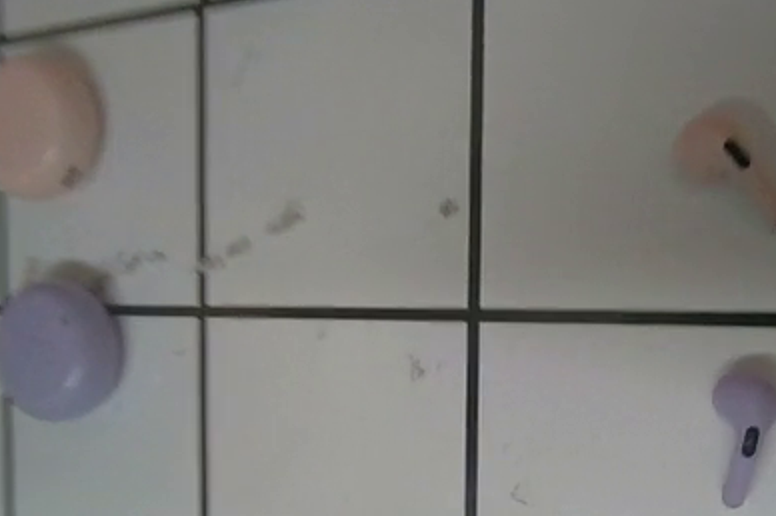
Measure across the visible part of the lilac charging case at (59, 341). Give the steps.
True size ~ 4.8 cm
Endpoints: (59, 283), (59, 421)
Size in pixels = 421 - 283 = 138 px
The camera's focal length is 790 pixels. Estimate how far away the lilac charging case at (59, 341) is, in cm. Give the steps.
Distance = focal length * true size / size in pixels = 790 * 4.8 / 138 = 27.5 cm
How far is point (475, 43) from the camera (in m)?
0.219
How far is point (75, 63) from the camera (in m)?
0.280
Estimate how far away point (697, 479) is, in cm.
20.1
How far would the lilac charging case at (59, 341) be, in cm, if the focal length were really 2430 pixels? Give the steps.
Distance = focal length * true size / size in pixels = 2430 * 4.8 / 138 = 84.5 cm
